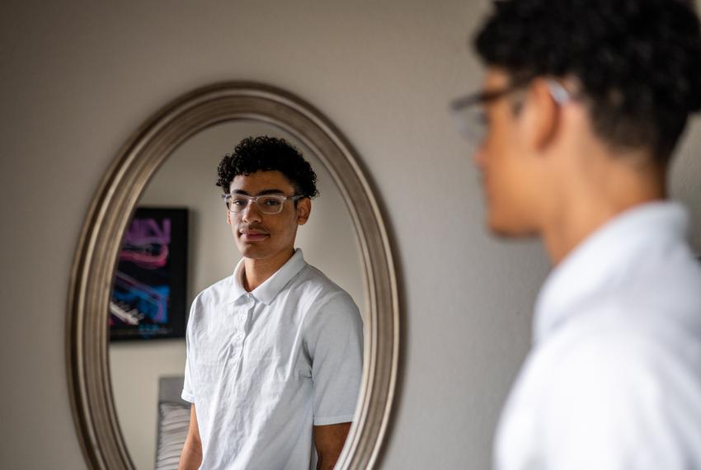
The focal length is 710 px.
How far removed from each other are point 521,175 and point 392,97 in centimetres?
88

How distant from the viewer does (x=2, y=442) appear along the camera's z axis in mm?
1353

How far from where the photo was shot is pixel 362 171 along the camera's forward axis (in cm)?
154

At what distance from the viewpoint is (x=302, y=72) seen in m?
1.54

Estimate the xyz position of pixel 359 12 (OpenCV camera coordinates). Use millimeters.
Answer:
(19, -492, 1573)

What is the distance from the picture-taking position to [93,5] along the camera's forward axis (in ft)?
4.68

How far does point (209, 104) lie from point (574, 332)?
3.43 ft

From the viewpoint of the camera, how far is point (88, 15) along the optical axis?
1423 millimetres

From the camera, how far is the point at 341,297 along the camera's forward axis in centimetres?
151

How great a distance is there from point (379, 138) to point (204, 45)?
42cm

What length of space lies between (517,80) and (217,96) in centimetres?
88

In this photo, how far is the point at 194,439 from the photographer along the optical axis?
4.64 feet

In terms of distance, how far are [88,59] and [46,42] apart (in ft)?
0.27

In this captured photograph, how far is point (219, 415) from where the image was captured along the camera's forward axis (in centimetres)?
142

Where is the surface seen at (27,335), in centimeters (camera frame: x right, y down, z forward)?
(-62, 19, 137)

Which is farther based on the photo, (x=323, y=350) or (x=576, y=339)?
(x=323, y=350)

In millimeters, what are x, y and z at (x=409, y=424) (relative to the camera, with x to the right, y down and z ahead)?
(130, 416, 1562)

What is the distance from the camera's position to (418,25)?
1.59 meters

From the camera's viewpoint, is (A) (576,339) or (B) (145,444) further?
(B) (145,444)

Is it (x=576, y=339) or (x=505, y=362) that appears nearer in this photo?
(x=576, y=339)

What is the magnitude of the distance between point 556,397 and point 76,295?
106 cm
